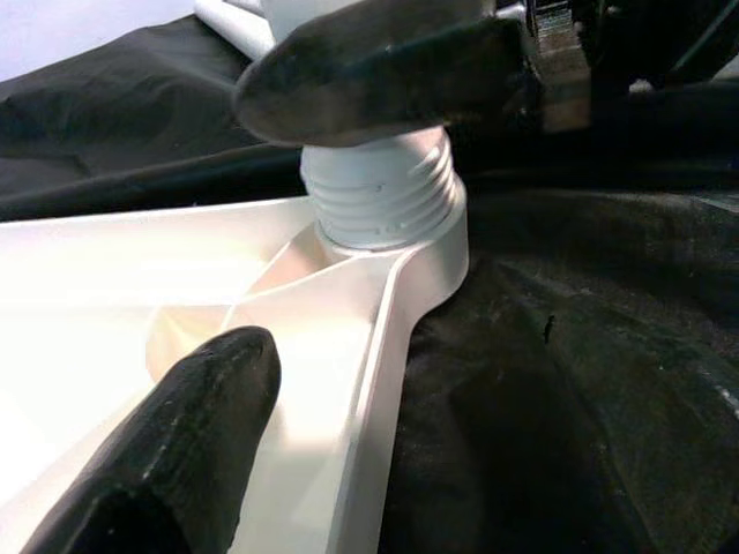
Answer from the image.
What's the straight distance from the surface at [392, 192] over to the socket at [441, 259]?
0.032 meters
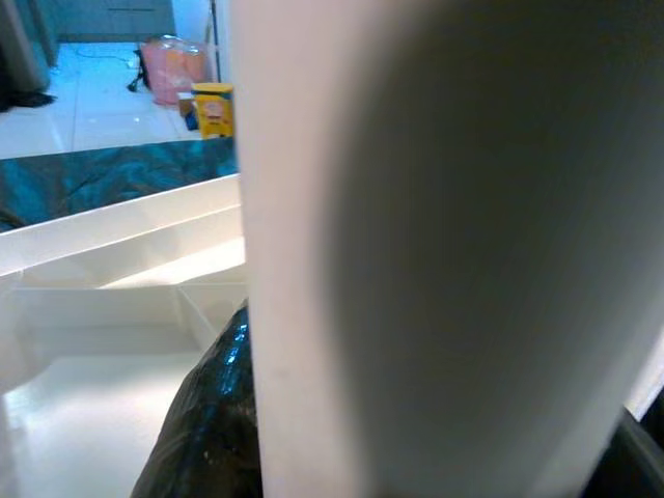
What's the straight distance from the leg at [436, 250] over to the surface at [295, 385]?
0.029 meters
